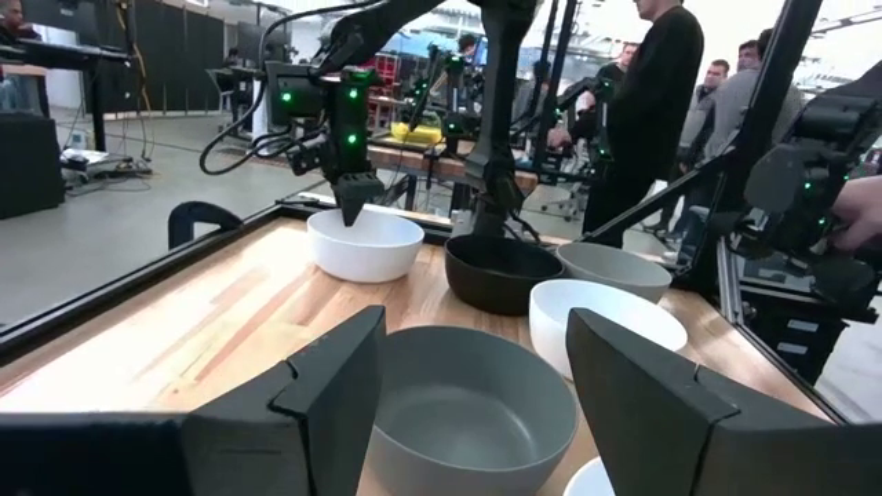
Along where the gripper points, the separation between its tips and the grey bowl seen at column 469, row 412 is twenty-one centimetres.
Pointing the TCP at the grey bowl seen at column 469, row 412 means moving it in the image down.
